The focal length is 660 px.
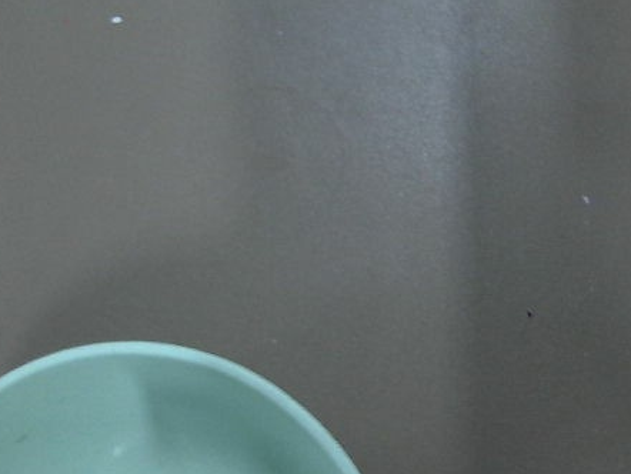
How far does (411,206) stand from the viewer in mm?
229

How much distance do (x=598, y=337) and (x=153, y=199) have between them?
0.161 meters

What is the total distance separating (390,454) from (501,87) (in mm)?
133

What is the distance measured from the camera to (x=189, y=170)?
241mm

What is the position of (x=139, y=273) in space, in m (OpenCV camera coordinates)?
(-0.062, 0.013, 0.235)

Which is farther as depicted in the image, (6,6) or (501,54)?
(6,6)

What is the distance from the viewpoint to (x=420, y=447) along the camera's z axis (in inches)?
8.32

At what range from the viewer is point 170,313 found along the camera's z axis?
9.07 inches

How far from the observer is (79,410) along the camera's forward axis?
19.5 cm

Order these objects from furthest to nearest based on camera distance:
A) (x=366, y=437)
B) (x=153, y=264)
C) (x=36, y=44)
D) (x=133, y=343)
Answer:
(x=36, y=44) → (x=153, y=264) → (x=366, y=437) → (x=133, y=343)

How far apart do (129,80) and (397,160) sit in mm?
104

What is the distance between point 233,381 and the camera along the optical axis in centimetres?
18.7

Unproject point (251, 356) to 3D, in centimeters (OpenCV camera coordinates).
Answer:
(-2.2, 4.1, 22.4)

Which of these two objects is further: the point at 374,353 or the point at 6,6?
the point at 6,6

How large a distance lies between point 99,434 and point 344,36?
0.525 ft

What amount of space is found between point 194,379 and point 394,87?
124mm

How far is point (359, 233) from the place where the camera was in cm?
22.9

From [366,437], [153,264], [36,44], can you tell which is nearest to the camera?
[366,437]

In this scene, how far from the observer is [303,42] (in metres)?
0.247

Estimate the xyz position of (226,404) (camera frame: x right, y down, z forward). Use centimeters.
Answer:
(-2.6, 5.0, 19.4)

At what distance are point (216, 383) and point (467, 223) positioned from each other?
0.100 meters

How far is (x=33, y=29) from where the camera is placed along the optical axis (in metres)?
0.260

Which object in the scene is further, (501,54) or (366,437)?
(501,54)
